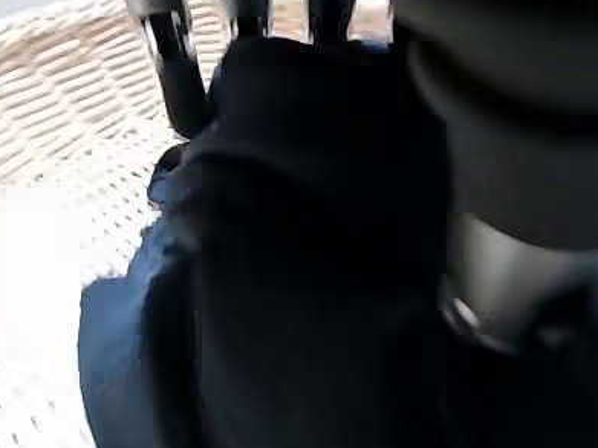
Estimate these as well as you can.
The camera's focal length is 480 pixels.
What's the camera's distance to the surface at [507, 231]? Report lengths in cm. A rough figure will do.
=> Somewhere near 7 cm.
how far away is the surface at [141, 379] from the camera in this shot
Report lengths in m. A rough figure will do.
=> 0.10 m or so.
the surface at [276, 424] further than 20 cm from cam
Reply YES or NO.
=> NO.
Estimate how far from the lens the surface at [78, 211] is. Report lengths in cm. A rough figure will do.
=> Close to 24 cm.
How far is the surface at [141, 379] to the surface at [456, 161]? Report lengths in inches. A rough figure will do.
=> Roughly 3 in in a straight line.
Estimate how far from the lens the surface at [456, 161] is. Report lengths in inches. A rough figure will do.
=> Estimated at 3 in.
